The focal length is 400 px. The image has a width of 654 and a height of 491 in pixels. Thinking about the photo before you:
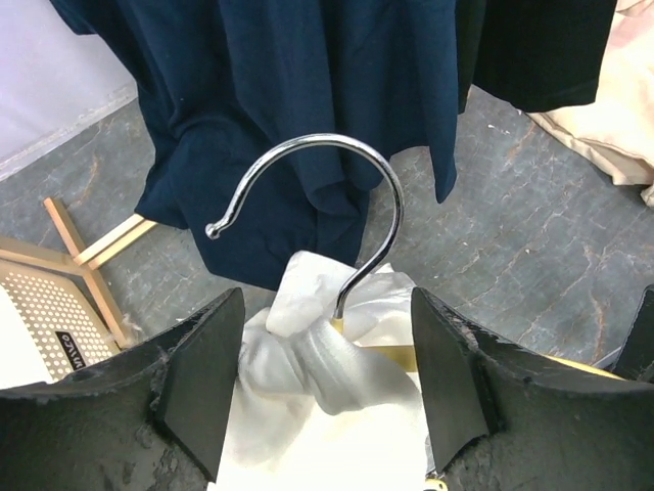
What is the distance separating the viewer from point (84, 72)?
1.923ft

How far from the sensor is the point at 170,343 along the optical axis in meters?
0.092

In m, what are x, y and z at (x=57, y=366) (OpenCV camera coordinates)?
(-0.293, 0.130, 0.419)

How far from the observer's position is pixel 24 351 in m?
0.400

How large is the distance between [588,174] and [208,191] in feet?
1.672

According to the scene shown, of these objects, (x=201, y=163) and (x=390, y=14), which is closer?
(x=390, y=14)

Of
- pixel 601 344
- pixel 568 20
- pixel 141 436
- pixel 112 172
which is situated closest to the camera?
pixel 141 436

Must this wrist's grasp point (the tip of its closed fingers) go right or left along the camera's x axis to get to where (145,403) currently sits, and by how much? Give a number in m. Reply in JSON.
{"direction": "left", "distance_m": 0.029}

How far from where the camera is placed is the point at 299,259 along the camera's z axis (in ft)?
1.728

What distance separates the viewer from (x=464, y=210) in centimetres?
54.2

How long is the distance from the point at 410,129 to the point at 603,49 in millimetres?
153

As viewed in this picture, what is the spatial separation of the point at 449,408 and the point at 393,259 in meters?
0.446

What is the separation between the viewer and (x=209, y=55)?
0.402 m

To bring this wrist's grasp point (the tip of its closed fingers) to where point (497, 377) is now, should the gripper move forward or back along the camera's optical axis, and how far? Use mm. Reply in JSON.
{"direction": "back", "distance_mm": 79}

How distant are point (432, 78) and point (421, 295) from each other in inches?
6.63

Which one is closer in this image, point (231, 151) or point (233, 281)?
point (231, 151)

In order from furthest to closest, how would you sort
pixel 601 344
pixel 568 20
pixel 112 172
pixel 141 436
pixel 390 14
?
pixel 112 172
pixel 601 344
pixel 568 20
pixel 390 14
pixel 141 436

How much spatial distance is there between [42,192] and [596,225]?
2.709 feet

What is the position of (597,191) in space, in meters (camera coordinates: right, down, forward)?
(0.351, -0.071, 0.525)

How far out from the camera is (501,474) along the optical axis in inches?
2.79

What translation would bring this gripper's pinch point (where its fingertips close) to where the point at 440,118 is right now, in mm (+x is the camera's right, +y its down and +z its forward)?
(76, -106, 123)

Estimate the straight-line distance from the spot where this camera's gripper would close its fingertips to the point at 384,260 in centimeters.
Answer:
39.5

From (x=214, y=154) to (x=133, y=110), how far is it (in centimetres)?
23.9

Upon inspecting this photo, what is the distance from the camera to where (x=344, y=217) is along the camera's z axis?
51.3 cm

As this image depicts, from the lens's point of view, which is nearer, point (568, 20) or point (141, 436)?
point (141, 436)

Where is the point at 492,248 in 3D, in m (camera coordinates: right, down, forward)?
(0.210, 0.004, 0.525)

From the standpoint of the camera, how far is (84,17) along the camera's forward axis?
0.395m
